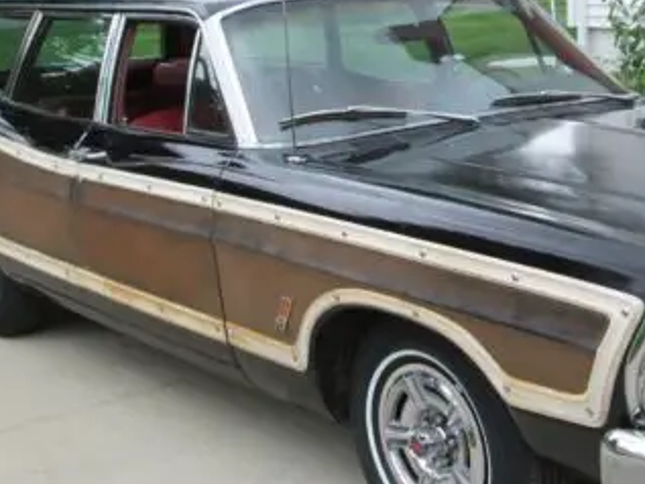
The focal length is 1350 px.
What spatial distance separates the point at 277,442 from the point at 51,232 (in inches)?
51.8

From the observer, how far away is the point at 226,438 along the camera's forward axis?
201 inches

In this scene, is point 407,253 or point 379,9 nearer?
point 407,253

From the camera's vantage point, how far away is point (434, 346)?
12.3 ft

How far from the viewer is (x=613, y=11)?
1165cm

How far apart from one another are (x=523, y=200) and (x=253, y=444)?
70.1 inches

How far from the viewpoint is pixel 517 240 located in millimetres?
3429

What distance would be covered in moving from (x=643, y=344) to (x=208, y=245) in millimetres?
1826

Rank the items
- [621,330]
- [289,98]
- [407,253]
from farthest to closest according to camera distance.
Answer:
[289,98] > [407,253] > [621,330]

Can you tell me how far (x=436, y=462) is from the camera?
3.93m

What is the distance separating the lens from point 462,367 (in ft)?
12.1

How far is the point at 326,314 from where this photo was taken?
13.4 feet

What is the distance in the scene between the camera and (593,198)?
12.0 feet

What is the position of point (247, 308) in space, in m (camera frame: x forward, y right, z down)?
(4.42, -0.24, 0.21)

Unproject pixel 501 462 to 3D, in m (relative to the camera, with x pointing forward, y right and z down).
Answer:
(3.64, 0.48, 0.60)

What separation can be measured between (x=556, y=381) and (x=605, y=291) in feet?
0.91

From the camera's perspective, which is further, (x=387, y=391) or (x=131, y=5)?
(x=131, y=5)

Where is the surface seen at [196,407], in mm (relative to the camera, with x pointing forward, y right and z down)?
(5451, -498, 659)

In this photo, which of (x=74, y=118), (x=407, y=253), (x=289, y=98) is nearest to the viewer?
(x=407, y=253)

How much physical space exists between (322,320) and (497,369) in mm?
781

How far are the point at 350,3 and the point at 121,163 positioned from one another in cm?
103

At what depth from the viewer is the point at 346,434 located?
16.6 ft
